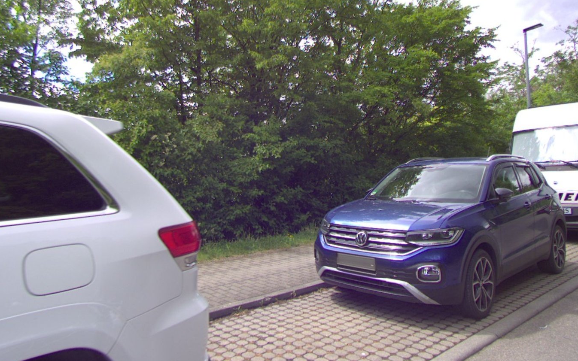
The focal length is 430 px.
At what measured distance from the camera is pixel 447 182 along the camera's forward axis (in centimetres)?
706

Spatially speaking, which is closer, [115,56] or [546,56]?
[115,56]

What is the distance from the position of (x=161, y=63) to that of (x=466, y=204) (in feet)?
27.1

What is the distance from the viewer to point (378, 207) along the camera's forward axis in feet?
15.3

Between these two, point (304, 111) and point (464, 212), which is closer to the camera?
point (464, 212)

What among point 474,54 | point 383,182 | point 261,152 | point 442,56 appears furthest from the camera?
point 442,56

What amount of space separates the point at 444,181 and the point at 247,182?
3.97 metres

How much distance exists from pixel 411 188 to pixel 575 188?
3.88 metres

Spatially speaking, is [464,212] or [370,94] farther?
[370,94]

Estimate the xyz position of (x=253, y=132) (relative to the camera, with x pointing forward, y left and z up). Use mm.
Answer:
(9190, 778, 995)

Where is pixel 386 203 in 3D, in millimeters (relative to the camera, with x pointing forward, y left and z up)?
(4809, -1049, -236)

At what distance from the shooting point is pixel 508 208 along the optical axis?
4823 millimetres

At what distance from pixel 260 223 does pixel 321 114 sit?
2959mm

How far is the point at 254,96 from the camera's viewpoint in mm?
11103

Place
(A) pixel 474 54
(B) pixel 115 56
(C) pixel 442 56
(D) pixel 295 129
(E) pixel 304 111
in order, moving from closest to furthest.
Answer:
(B) pixel 115 56
(E) pixel 304 111
(D) pixel 295 129
(A) pixel 474 54
(C) pixel 442 56

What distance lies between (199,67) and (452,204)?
8.25 m

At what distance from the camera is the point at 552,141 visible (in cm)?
901

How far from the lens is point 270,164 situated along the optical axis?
9178 mm

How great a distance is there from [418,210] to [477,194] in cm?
82

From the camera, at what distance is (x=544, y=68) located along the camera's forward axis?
38.4 meters

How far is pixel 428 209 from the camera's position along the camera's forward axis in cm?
441

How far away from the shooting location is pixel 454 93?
568 inches

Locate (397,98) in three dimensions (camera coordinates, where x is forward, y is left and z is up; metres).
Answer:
(12.10, -2.99, 2.22)
